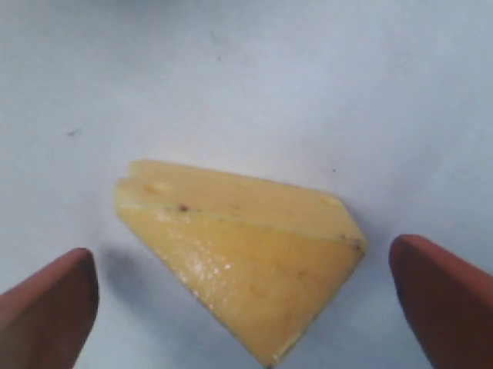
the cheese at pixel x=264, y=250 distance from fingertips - 3 cm
